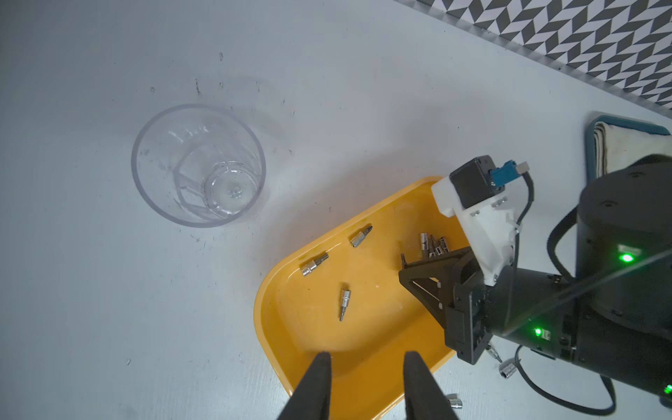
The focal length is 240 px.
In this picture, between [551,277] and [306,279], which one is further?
[306,279]

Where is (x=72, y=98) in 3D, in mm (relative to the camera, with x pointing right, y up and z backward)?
(-270, 110, -232)

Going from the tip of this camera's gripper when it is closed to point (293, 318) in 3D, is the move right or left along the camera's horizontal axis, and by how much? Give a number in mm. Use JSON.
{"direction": "left", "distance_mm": 60}

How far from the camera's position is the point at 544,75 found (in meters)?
0.412

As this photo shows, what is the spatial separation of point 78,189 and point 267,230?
0.179 m

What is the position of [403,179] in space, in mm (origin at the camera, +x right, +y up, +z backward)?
(78, 49, -322)

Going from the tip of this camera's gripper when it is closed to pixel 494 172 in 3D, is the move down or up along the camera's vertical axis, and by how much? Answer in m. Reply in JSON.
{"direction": "up", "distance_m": 0.083}

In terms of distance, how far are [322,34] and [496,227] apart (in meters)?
0.304

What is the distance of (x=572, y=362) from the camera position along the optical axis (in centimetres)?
15.4

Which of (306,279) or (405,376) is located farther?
(306,279)

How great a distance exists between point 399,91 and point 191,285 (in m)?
0.345

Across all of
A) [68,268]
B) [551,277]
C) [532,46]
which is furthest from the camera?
[532,46]

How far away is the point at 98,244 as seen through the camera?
0.229m

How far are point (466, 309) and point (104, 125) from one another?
14.61 inches

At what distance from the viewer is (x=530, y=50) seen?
405 mm

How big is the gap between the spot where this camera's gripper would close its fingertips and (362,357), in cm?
21.3

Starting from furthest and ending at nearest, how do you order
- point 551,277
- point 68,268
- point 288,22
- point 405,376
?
point 288,22 > point 68,268 > point 551,277 > point 405,376

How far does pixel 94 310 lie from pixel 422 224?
1.199ft

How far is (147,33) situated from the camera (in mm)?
255

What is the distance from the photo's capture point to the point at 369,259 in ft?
0.971

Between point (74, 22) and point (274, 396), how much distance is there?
0.416 meters

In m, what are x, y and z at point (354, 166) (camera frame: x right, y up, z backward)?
(0.010, 0.062, -0.305)

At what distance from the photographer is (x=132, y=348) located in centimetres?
22.9

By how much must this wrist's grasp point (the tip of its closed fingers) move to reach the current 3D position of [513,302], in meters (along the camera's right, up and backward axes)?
(0.120, -0.007, -0.075)

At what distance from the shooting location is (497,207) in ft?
0.599

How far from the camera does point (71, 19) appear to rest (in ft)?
0.779

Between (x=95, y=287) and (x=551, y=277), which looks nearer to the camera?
(x=551, y=277)
